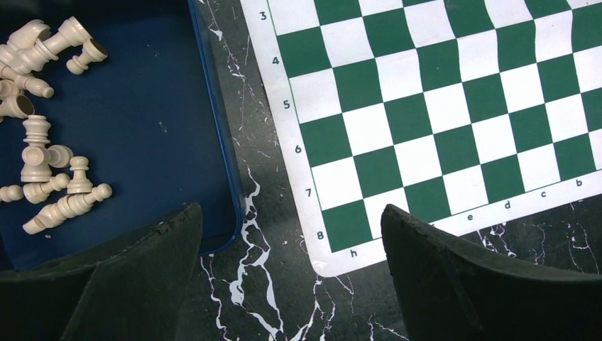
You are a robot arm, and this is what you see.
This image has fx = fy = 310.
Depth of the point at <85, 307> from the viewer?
The depth is 6.6 cm.
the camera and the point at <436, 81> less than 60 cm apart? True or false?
true
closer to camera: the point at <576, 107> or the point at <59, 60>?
The point at <59, 60> is closer.
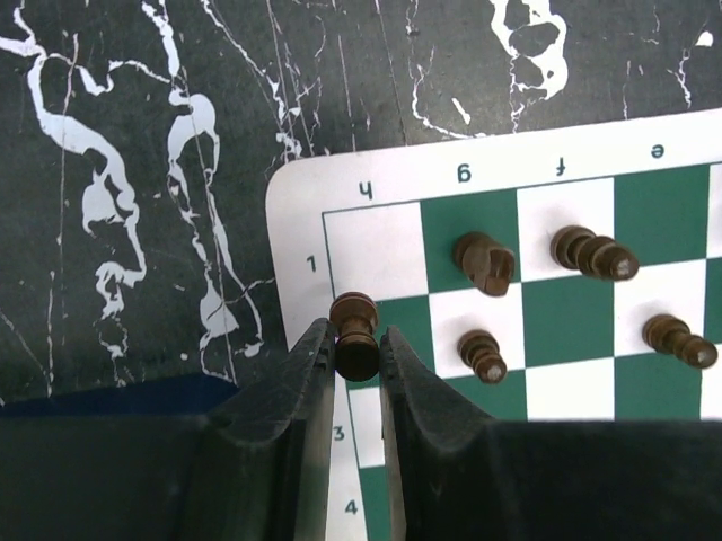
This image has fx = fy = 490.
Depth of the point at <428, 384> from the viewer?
The depth is 9.4 cm.
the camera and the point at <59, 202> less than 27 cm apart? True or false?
true
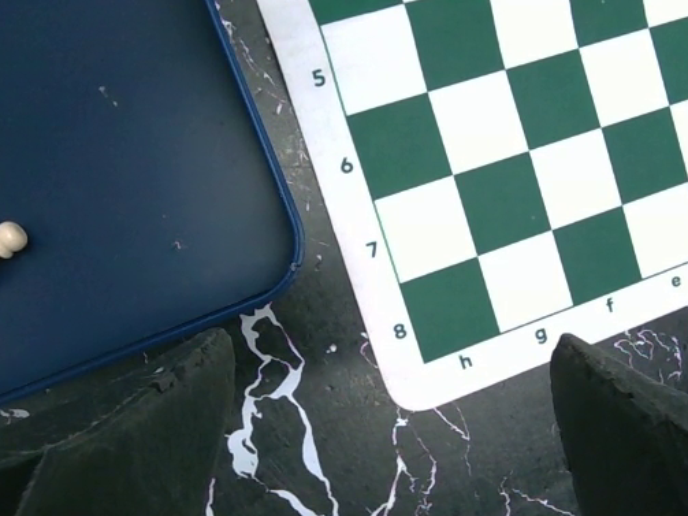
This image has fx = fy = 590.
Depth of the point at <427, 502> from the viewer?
The depth is 26.0 cm.
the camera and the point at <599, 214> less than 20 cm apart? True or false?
false
